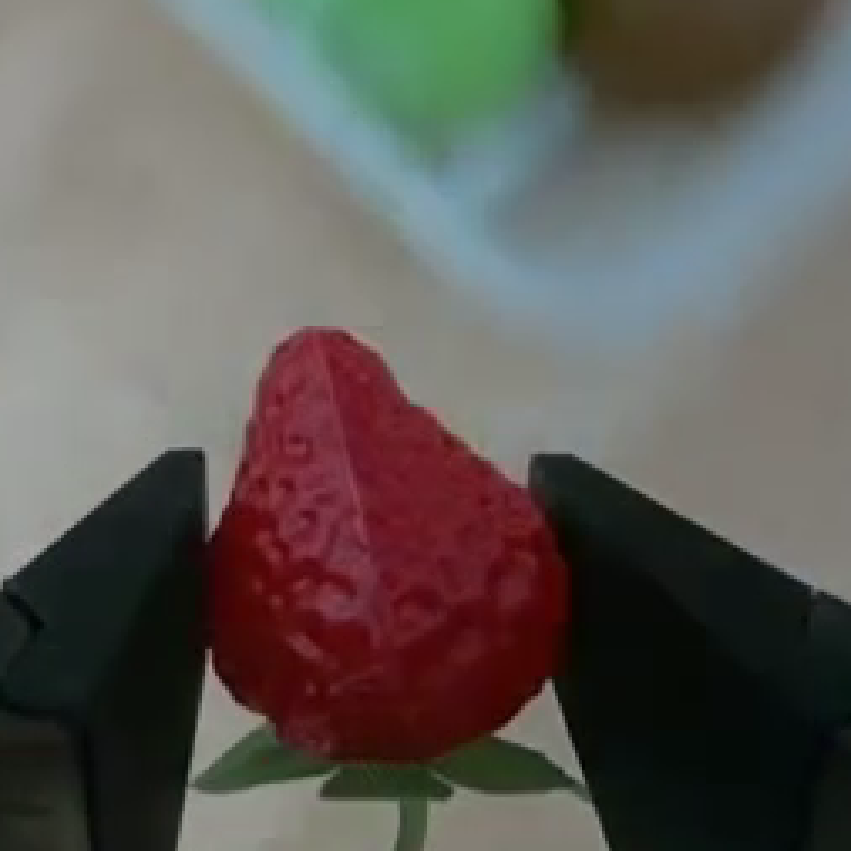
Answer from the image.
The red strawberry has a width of 2.9cm.
